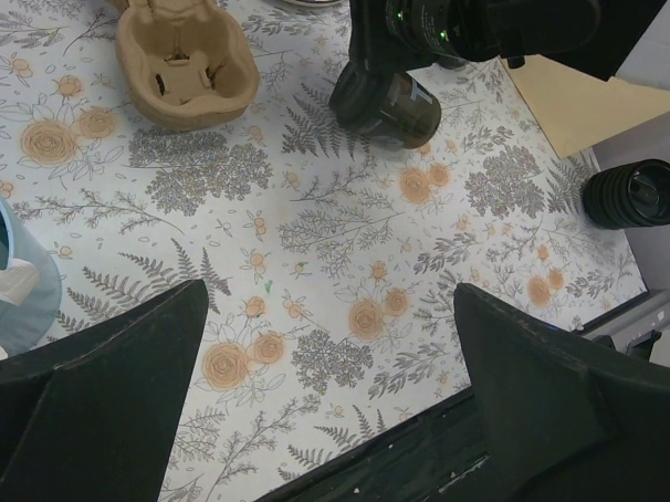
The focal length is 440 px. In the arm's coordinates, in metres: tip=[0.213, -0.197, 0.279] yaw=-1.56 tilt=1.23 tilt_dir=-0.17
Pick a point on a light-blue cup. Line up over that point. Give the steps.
Light-blue cup: at (8, 325)
Where the gripper would land: (193, 342)
Error right in the image: about -0.116 m
Error up in the image: about -0.003 m
Image right, in the arm's axes = (cos(yaw), sin(yaw)) = (cos(-1.56), sin(-1.56)) = (0.011, -1.000)
Image up, in the arm's axes = (-sin(yaw), cos(yaw)) = (1.000, 0.011)
Move = error right * image right + error up * image up = -0.116 * (0.011, -1.000) + (-0.003) * (1.000, 0.011) = (-0.004, 0.116) m
New position = tip + move = (0.213, -0.197) + (-0.004, 0.116) = (0.209, -0.081) m
Length of the move = sqrt((-0.004)^2 + 0.116^2) = 0.116 m
Lined up before moving (within 0.02 m)? 0.116 >= 0.02, so no
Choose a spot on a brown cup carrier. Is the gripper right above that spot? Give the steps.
Brown cup carrier: at (182, 53)
Where the gripper would land: (193, 342)
Error right in the image: about -0.042 m
Error up in the image: about 0.254 m
Image right, in the arm's axes = (cos(yaw), sin(yaw)) = (cos(-1.56), sin(-1.56)) = (0.011, -1.000)
Image up, in the arm's axes = (-sin(yaw), cos(yaw)) = (1.000, 0.011)
Move = error right * image right + error up * image up = -0.042 * (0.011, -1.000) + 0.254 * (1.000, 0.011) = (0.254, 0.045) m
New position = tip + move = (0.213, -0.197) + (0.254, 0.045) = (0.467, -0.152) m
Length of the move = sqrt(0.254^2 + 0.045^2) = 0.258 m
Lined up (within 0.02 m)? 0.258 >= 0.02, so no
